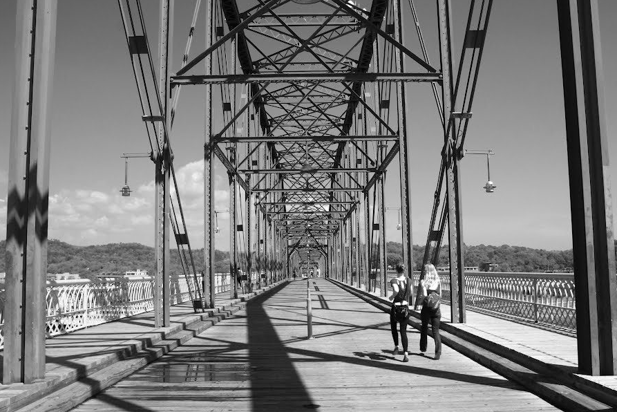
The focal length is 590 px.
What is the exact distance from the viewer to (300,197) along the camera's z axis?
62052mm

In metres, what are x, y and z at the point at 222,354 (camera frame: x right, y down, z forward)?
(-1.50, 2.59, 10.17)

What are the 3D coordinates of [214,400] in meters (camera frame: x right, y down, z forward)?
(-1.05, 2.17, 6.52)

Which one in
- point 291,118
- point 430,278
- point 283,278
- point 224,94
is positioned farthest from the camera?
point 283,278

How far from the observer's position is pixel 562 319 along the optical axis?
1331 cm

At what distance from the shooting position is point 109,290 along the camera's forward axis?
1525 centimetres

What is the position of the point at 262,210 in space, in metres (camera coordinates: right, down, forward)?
(-3.35, 0.33, 42.43)

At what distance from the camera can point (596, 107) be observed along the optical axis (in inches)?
259

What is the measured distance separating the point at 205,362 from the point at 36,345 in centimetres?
326

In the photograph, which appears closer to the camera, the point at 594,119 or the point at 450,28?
the point at 594,119

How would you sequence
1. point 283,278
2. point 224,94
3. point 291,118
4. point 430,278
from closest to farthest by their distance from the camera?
point 430,278
point 224,94
point 291,118
point 283,278

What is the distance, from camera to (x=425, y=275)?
9.32 metres

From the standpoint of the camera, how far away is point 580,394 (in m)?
5.97

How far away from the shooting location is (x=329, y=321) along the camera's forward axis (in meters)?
16.2

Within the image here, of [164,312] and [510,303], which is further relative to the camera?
[510,303]

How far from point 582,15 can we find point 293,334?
8.81 metres

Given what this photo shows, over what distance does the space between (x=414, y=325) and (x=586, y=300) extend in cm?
823

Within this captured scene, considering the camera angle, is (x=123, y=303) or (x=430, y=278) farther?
(x=123, y=303)

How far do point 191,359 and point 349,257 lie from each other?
38649 millimetres

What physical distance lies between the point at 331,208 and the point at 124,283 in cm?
3822

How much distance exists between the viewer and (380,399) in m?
6.53

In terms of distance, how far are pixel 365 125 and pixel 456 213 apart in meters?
17.3

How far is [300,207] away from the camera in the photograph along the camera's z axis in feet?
215
